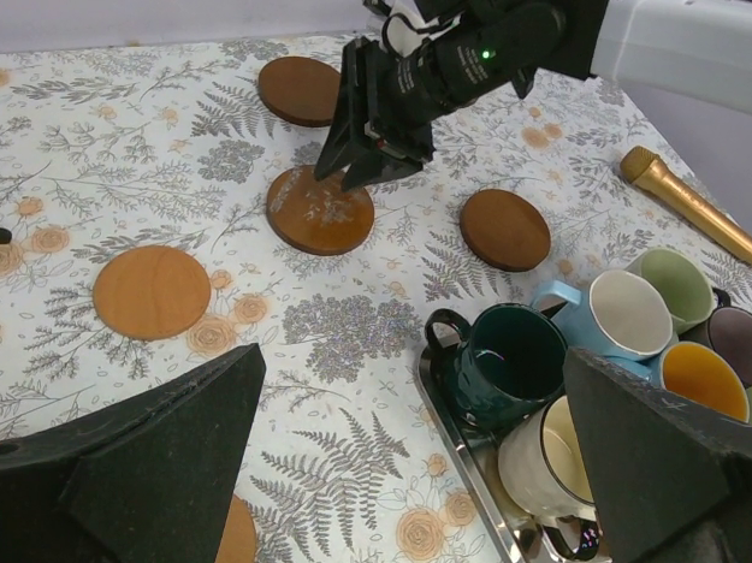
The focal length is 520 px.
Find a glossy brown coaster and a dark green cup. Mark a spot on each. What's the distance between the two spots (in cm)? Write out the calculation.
Glossy brown coaster: at (319, 215), depth: about 52.0 cm
Dark green cup: at (516, 360), depth: about 48.2 cm
Offset across the image: about 23.7 cm
Depth offset = 52.0 - 48.2 = 3.8 cm
Total distance = sqrt(offset across the image^2 + depth offset^2) = sqrt(23.7^2 + 3.8^2) = 24.0 cm
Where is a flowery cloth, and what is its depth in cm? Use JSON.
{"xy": [113, 149], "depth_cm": 49.9}
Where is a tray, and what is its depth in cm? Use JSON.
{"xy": [523, 546], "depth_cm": 42.4}
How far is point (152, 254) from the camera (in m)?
0.452
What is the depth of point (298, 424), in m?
0.423
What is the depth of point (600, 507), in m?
0.121
